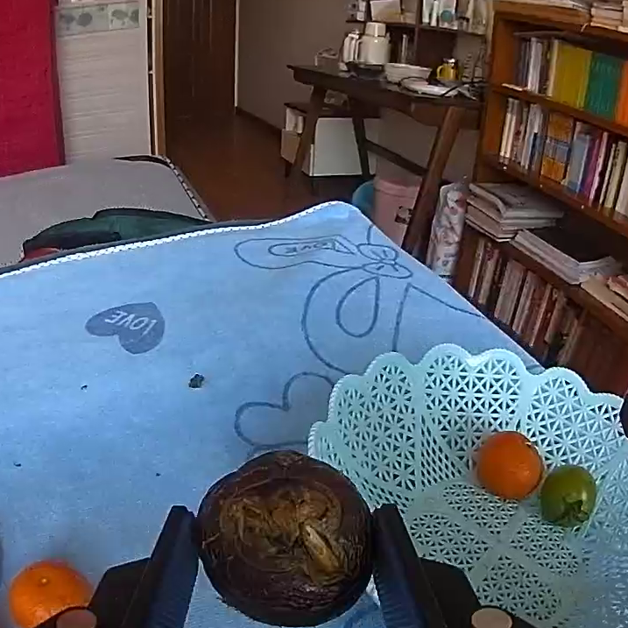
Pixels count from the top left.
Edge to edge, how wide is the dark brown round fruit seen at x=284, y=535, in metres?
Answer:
0.038
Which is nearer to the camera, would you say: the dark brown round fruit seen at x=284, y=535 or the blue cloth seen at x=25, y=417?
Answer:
dark brown round fruit
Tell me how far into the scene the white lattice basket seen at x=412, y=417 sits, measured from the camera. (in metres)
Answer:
0.304
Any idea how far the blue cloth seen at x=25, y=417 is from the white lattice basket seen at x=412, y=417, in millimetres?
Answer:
247
